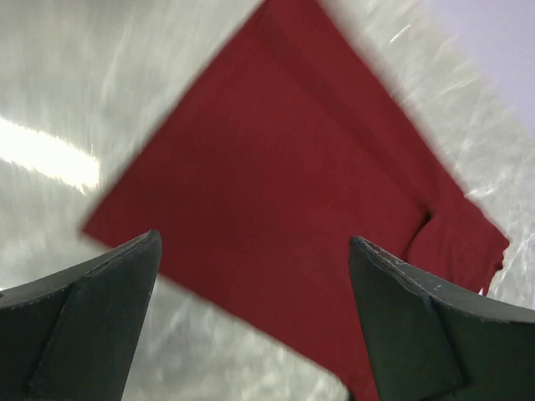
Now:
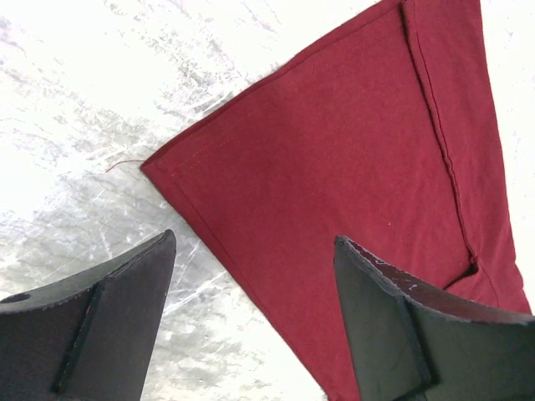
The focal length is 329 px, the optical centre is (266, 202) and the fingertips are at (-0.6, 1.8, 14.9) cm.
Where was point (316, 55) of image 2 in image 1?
[203, 79]
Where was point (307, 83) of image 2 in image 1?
[207, 103]
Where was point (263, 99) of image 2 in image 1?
[170, 134]
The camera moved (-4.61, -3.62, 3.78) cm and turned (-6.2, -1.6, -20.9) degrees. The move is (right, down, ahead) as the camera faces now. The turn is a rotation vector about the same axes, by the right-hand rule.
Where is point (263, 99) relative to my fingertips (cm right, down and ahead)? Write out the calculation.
Same point in image 1: (170, 134)
Lens distortion: small
With the camera's turn undone = (170, 134) rotated by (6.2, 1.6, 20.9) degrees = (214, 68)
Parallax in x = 214 - 263 = -49 px
Pixels from centre = 214 - 266 = -52 px
Depth = (focal length × move right - pixels from centre × move ahead) / parallax = (329 × (-4.61) - (-52) × 3.78) / (-49) = (-1516.69 - (-196.56)) / (-49) = -1320.13 / (-49) = 26.9 cm
Right of the camera = (x - centre x) × depth / focal length = (263 - 266) × 26.9 / 329 = -0.2 cm
Down from the camera = (y - centre y) × depth / focal length = (99 - 202) × 26.9 / 329 = -8.4 cm
Offset = (right, down, depth) - fingertips = (-0.2, -8.4, 26.9) - (-0.6, 1.8, 14.9) = (0.4, -10.2, 12.0) cm
Would the fingertips close on that exact spot? no
